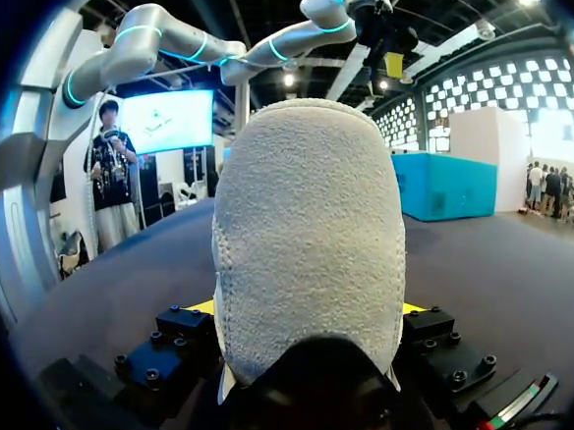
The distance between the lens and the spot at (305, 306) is 5.2 cm.
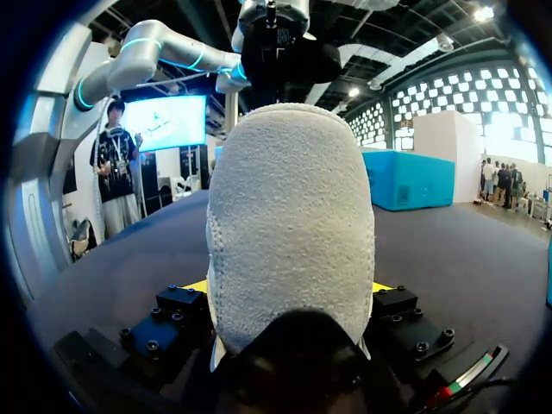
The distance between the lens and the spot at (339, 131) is 6.1 cm.
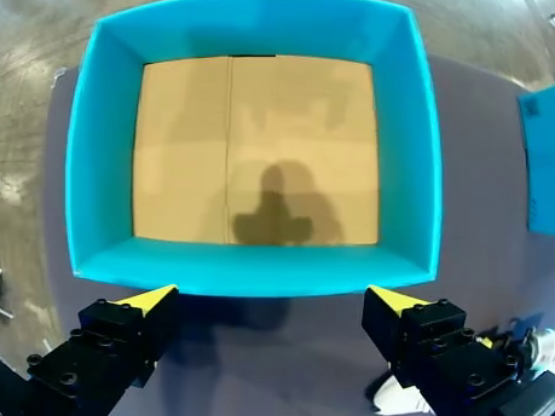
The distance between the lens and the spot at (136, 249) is 28.6 cm.
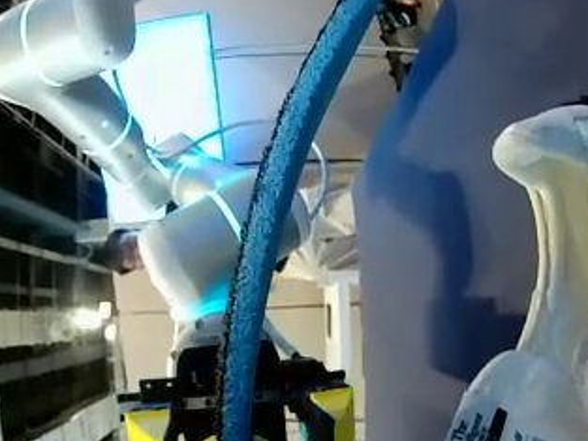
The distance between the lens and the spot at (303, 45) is 239.8 cm.
